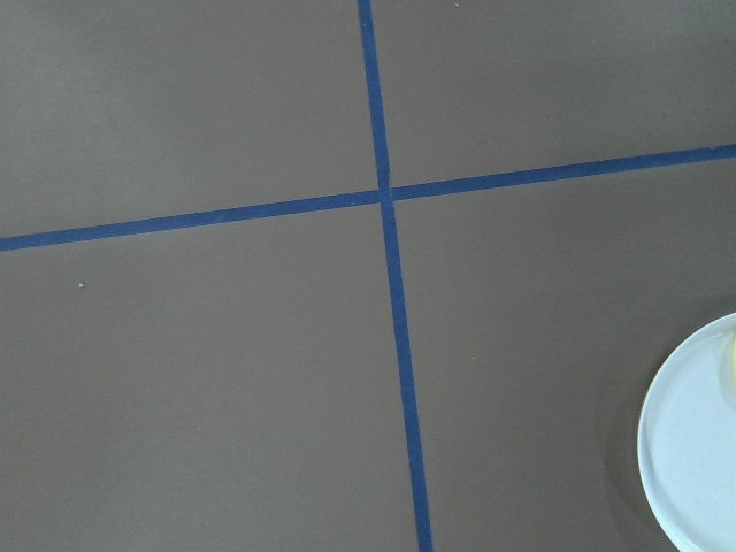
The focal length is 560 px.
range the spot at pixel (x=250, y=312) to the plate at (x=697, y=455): 31.9cm
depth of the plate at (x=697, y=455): 37.1cm
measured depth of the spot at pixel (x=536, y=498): 37.6cm
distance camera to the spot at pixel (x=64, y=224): 41.0cm
